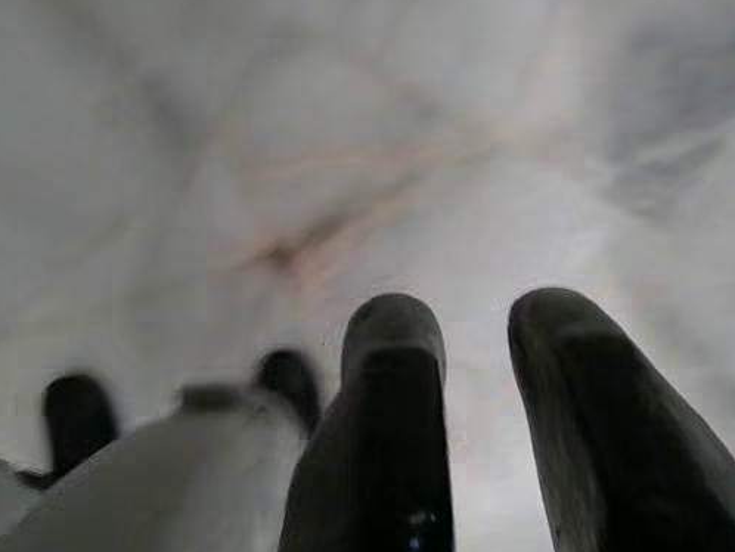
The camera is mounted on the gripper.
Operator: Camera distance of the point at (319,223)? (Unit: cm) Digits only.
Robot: 62.6
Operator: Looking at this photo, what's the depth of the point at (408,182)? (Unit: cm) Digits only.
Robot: 62.3
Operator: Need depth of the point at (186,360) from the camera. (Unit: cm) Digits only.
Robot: 63.2
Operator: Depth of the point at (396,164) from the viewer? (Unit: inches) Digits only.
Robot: 24.5
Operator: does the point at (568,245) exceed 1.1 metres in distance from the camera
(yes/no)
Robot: no
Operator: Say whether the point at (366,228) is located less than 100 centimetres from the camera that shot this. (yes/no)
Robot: yes
